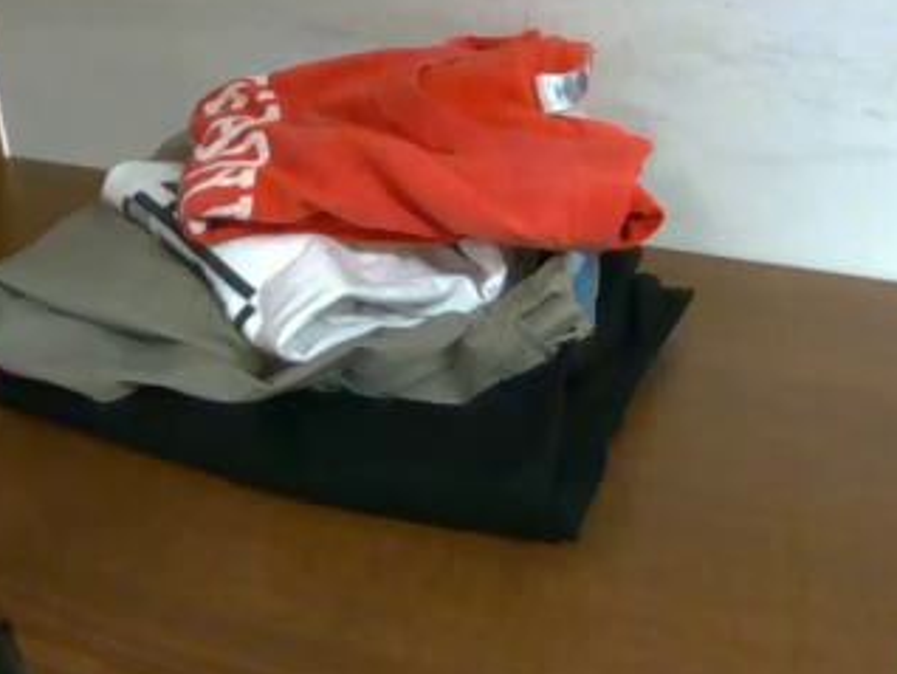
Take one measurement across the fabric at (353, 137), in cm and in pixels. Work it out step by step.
True span ≈ 21.8 cm
Edges: (194, 135), (648, 142)
Span in pixels = sqrt((648 - 194)^2 + (142 - 135)^2) = 454 px
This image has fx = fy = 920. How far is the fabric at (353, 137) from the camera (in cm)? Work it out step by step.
Depth = focal length * true span / span in pixels = 920 * 21.8 / 454 = 44.2 cm
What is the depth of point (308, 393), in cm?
38.7
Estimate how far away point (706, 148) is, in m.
0.59
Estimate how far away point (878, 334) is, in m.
0.53
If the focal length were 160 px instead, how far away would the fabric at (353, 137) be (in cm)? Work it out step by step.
Depth = focal length * true span / span in pixels = 160 * 21.8 / 454 = 7.7 cm
